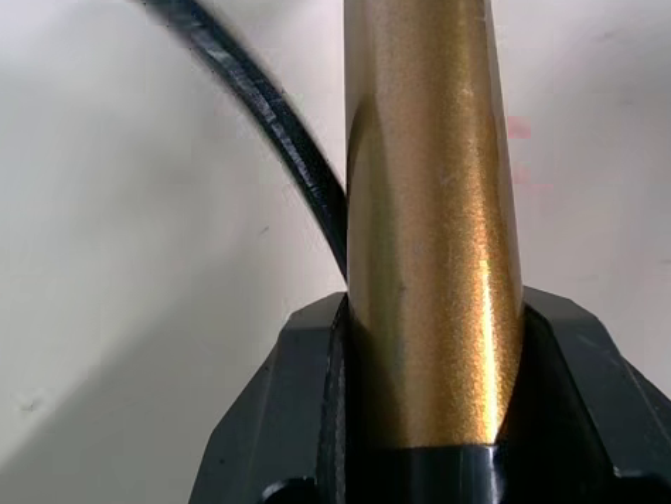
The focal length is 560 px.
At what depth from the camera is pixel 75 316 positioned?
120 millimetres

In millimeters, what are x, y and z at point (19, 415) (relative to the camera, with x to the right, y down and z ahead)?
(-61, 32, 111)

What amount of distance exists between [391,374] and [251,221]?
0.065 m

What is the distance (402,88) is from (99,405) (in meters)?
0.084

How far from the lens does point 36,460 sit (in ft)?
0.351

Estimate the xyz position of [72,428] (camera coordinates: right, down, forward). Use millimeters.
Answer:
(-50, 34, 110)

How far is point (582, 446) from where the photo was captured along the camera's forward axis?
2.27 inches

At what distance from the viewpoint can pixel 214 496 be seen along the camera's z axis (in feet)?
0.194

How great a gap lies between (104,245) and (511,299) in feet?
0.303

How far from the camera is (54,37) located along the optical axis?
5.92 inches

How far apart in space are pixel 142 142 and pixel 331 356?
0.296 feet

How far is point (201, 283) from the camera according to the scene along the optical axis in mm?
123

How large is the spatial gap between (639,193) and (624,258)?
0.071 feet

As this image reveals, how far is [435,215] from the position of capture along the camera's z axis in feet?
0.247

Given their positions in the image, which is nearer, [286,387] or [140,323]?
[286,387]

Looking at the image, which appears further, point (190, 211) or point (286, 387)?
point (190, 211)

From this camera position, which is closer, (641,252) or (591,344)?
(591,344)

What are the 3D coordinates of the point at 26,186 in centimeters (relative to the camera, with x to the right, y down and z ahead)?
(-7.2, -1.5, 13.4)

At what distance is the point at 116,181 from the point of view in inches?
5.25

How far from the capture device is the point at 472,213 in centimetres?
7.6

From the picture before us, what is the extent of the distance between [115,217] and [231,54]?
2.01 inches
